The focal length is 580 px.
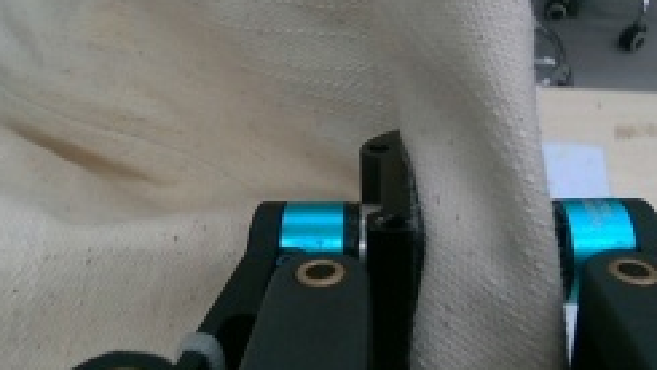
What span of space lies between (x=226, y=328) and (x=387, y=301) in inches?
0.95

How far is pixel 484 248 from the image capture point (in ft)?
0.261

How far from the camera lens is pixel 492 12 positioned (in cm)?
8.3

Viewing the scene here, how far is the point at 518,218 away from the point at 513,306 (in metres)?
0.012

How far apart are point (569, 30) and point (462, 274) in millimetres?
1576

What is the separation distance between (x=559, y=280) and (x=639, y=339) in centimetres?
1.8

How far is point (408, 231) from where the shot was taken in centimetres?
8.5

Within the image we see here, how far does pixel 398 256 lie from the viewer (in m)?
0.086

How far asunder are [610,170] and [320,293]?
1.078 ft

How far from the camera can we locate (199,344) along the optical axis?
0.235ft

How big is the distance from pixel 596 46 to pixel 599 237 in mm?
1517

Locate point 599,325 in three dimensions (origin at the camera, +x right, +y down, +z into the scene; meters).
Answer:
(0.032, 0.017, 0.067)

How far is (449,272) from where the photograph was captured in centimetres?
8.0

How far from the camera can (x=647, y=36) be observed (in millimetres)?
1412

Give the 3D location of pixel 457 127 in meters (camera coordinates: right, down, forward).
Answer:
(0.019, -0.009, 0.086)

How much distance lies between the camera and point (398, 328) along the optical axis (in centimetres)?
8.7

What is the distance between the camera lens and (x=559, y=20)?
4.929 feet

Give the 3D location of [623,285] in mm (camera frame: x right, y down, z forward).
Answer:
(36, 12, 68)
